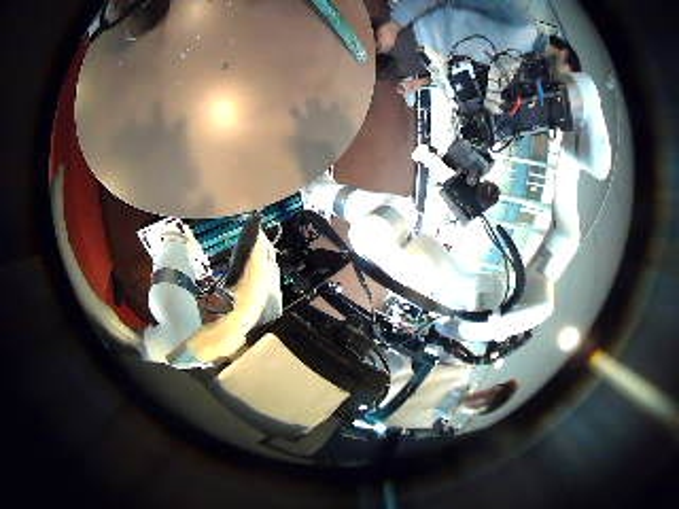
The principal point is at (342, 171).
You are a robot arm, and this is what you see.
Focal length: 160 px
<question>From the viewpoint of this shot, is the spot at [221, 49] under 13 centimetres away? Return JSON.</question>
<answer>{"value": false}</answer>
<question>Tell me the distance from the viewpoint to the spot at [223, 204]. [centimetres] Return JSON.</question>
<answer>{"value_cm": 27.3}</answer>
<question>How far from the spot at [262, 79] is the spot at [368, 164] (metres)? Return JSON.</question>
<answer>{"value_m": 1.673}</answer>
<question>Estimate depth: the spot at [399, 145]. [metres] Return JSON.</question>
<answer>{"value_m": 2.421}</answer>
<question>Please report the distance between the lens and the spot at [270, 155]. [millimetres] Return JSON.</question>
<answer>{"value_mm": 331}</answer>
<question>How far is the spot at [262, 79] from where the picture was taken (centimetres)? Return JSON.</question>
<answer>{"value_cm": 28.3}</answer>
